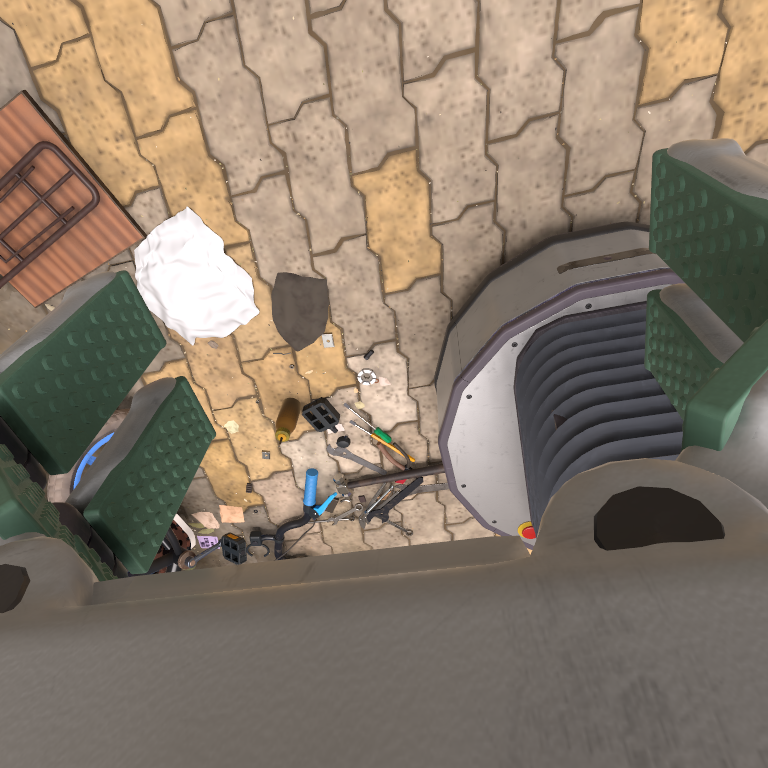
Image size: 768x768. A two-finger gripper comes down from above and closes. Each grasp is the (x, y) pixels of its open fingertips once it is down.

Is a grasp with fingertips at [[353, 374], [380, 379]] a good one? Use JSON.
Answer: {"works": true}

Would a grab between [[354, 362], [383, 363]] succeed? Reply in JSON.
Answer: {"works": false, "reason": "misses"}

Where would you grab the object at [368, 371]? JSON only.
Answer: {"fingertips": [[353, 372], [381, 376]]}

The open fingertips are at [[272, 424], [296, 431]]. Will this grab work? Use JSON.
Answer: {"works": true}

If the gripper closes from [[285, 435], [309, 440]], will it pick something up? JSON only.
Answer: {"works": false, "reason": "finger_hits_object"}

